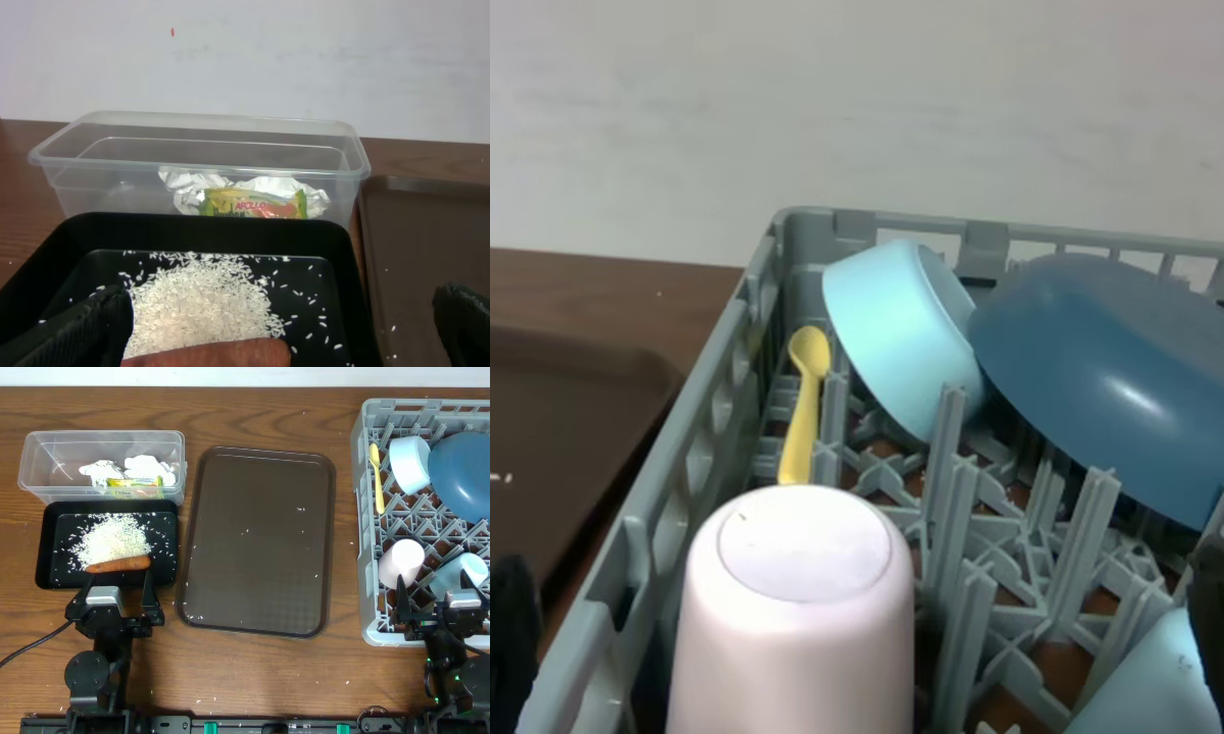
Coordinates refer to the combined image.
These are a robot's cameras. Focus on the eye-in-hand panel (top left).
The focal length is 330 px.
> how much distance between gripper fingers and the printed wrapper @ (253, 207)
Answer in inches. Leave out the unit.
10
